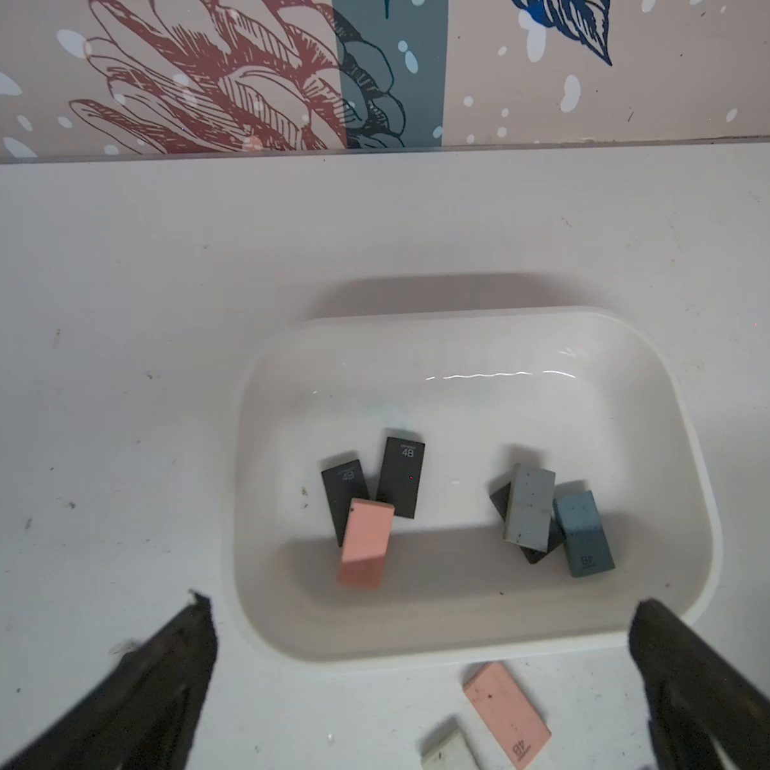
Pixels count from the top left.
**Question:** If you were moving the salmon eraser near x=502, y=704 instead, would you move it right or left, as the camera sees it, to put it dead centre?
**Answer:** left

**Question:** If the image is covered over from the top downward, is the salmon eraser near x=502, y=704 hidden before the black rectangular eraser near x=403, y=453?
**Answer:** no

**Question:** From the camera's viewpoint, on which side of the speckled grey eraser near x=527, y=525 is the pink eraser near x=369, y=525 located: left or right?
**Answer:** left

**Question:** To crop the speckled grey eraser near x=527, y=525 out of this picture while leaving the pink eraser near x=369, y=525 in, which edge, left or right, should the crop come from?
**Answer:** right

